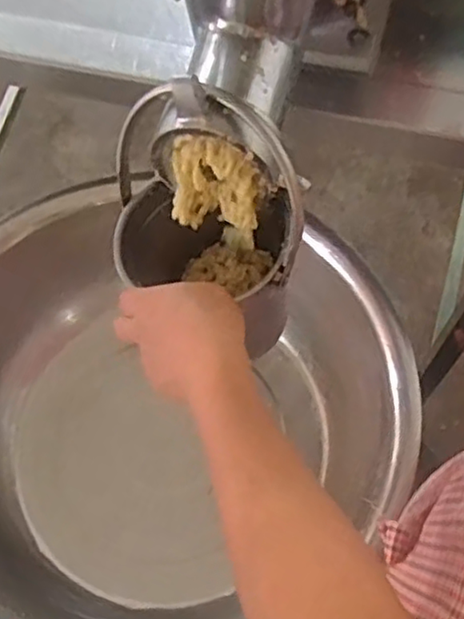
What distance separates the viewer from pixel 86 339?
0.914m

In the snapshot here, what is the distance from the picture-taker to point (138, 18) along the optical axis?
70.7 centimetres

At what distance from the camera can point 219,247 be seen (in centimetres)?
56.4

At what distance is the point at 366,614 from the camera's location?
0.265 metres

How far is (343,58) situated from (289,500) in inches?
17.64

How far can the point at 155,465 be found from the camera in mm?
870

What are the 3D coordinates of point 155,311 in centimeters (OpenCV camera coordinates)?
(-5.1, 0.7, 42.9)

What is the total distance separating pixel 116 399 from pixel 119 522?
0.181 meters

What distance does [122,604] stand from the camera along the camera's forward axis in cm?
73.9

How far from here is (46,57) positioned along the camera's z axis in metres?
0.657

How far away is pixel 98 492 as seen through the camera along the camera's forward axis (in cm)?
83.6

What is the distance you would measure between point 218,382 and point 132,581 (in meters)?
0.517

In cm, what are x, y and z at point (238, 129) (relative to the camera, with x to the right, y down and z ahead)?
(0.5, -10.9, 43.7)

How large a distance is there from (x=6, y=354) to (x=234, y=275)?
411mm

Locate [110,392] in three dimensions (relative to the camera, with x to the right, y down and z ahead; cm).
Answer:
(-17.7, 13.1, 90.6)

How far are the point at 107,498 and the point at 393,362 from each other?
434 mm

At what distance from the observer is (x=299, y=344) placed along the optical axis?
0.868 m
